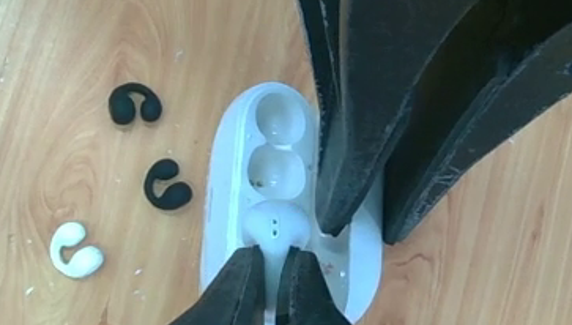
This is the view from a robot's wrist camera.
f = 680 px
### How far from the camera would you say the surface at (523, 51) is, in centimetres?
Roughly 11 centimetres.

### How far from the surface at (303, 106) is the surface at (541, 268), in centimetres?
Roughly 30 centimetres.

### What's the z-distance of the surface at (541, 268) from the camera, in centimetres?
Roughly 42 centimetres.

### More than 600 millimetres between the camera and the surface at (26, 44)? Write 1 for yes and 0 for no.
0

